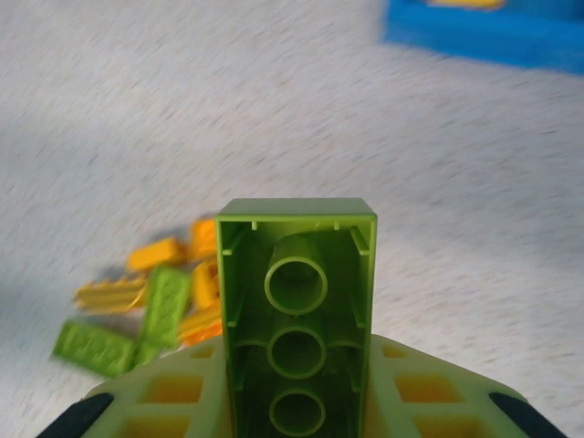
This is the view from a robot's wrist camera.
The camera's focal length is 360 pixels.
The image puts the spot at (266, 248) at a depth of 83 mm.
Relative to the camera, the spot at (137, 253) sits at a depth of 278 mm.
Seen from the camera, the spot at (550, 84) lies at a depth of 279 mm.
